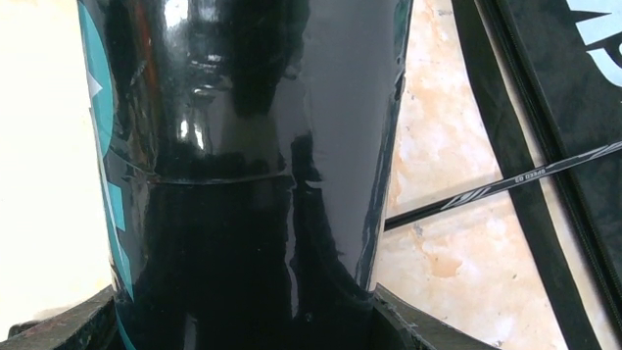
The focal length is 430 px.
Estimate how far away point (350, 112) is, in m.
0.068
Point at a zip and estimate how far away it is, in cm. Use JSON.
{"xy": [590, 239], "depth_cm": 26.9}
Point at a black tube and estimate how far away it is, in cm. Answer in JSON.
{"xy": [246, 73], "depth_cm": 6.1}
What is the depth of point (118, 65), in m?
0.065
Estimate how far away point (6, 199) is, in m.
0.252
